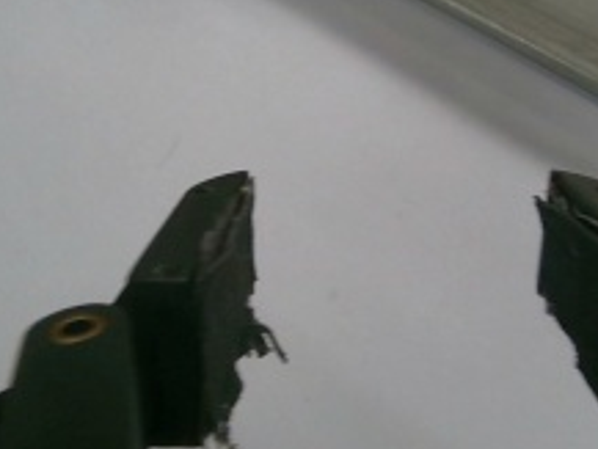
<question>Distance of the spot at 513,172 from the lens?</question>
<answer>Close to 23.6 cm.</answer>
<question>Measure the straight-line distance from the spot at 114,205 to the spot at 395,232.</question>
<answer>Roughly 12.0 cm.</answer>
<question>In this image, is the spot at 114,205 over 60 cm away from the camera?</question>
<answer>No.</answer>
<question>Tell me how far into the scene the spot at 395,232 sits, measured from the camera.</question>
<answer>Around 23.4 cm.</answer>
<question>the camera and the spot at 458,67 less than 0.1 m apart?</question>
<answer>No.</answer>
